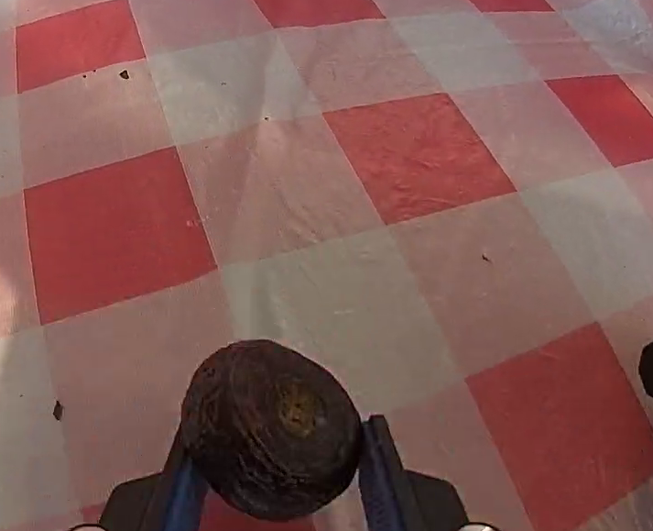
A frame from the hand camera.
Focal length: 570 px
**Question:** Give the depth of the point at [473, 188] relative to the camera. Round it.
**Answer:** That's 20 centimetres.

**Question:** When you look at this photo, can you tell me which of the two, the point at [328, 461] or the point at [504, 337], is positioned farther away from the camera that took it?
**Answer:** The point at [504, 337] is deeper.

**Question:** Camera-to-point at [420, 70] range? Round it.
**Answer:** I'd say 23 centimetres.

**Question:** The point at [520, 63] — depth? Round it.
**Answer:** Close to 25 centimetres.

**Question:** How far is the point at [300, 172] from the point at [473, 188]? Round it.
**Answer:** It comes to 6 centimetres.

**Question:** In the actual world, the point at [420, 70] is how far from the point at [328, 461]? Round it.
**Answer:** My estimate is 18 centimetres.

